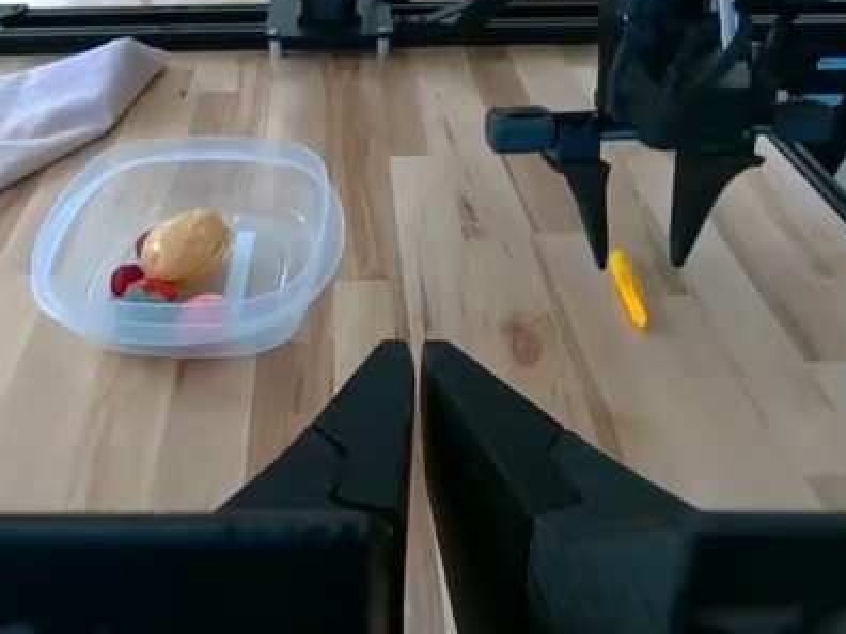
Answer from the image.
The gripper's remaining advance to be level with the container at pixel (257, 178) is 16.1in.
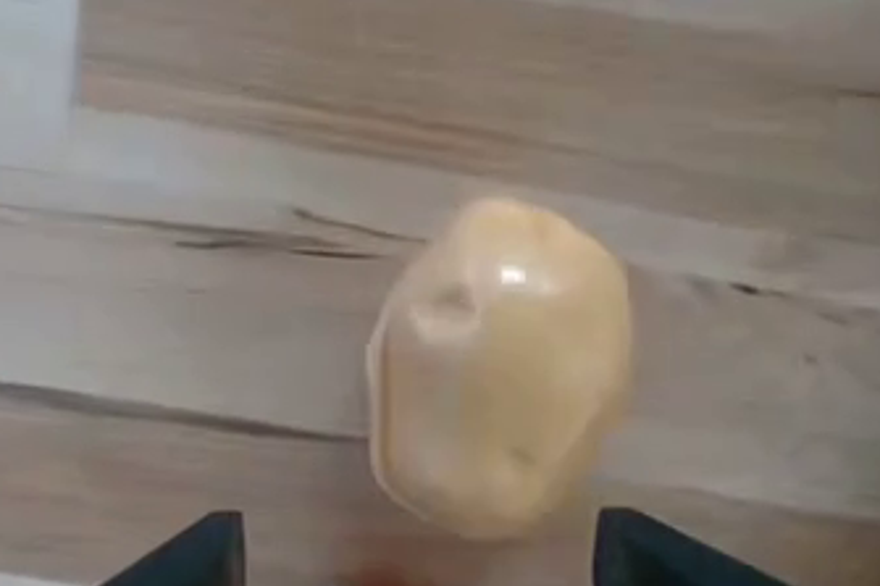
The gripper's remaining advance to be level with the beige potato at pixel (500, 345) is 1.5in.
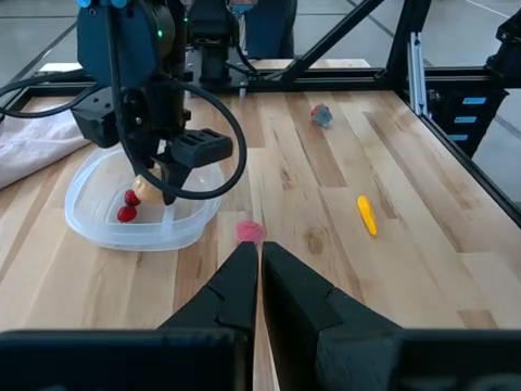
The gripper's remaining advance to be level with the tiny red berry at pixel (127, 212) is 11.7in.
